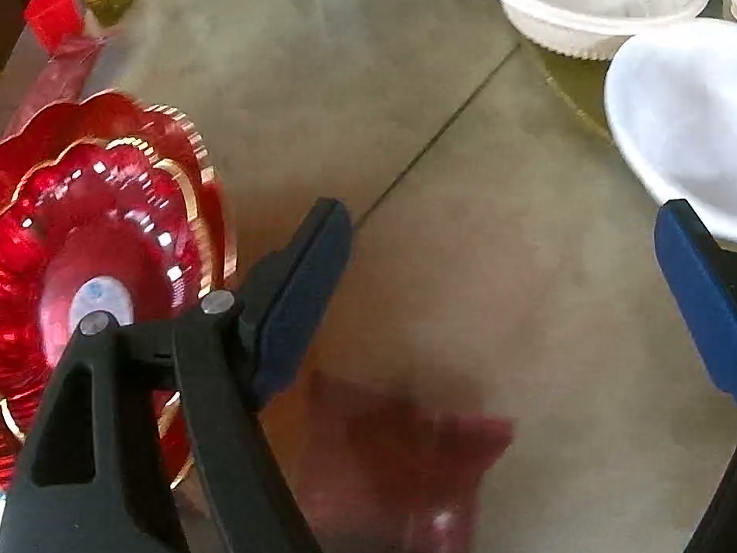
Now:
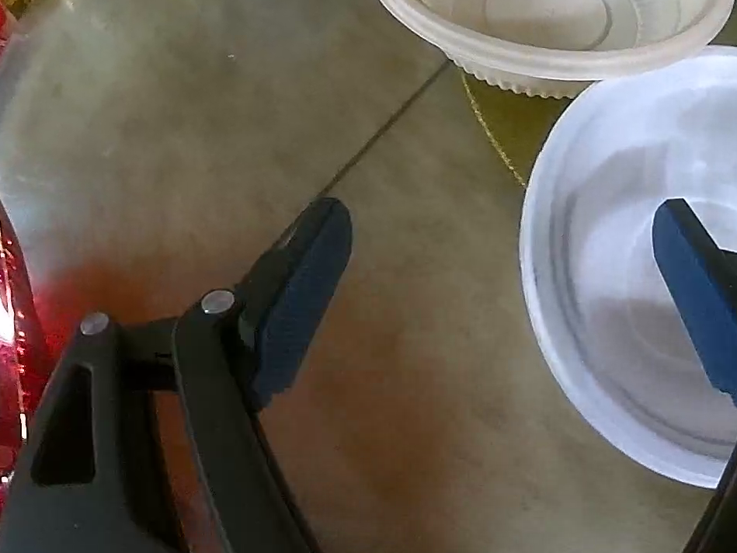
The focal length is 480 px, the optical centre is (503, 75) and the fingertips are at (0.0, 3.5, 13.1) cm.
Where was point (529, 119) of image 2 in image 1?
[585, 75]
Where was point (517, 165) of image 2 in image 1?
[581, 104]
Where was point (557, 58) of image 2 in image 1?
[611, 21]
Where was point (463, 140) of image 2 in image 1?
[534, 97]
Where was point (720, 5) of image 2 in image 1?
out of view
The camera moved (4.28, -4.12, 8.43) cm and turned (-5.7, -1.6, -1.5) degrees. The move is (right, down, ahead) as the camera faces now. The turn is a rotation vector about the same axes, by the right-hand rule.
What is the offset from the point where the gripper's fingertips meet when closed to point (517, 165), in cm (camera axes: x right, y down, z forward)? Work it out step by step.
Same point in image 1: (581, 104)
Lens distortion: small
Corrected for the turn = (581, 104) rotated by (5.7, 1.6, 1.5) degrees = (595, 58)
Parallax in y = 58 − 165 = -107 px
Pixels from centre = 58 − 75 = -17 px
Depth = (focal length × move down − pixels from centre × move ahead) / parallax = (480 × (-4.12) − (-17) × 8.43) / (-107) = (-1977.6 − (-143.31)) / (-107) = -1834.29 / (-107) = 17.1 cm
Right of the camera = (x − centre x) × depth / focal length = (517 − 503) × 17.1 / 480 = 0.5 cm
Down from the camera = (y − centre y) × depth / focal length = (165 − 75) × 17.1 / 480 = 3.2 cm
Offset = (right, down, depth) − fingertips = (0.5, 3.2, 17.1) − (0.0, 3.5, 13.1) = (0.5, -0.3, 4.0) cm
Would the fingertips close on that exact spot? no
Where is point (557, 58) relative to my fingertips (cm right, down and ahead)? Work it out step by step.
Same point in image 1: (611, 21)
Lens distortion: small
Corrected for the turn = (611, 21) rotated by (5.7, 1.6, 1.5) degrees = (629, -25)
Parallax in y = -25 − 58 = -83 px
Pixels from centre = -25 − 75 = -100 px
Depth = (focal length × move down − pixels from centre × move ahead) / parallax = (480 × (-4.12) − (-100) × 8.43) / (-83) = (-1977.6 − (-843)) / (-83) = -1134.6 / (-83) = 13.7 cm
Right of the camera = (x − centre x) × depth / focal length = (557 − 503) × 13.7 / 480 = 1.5 cm
Down from the camera = (y − centre y) × depth / focal length = (58 − 75) × 13.7 / 480 = -0.5 cm
Offset = (right, down, depth) − fingertips = (1.5, -0.5, 13.7) − (0.0, 3.5, 13.1) = (1.5, -4.0, 0.6) cm
Would the fingertips close on that exact spot? no
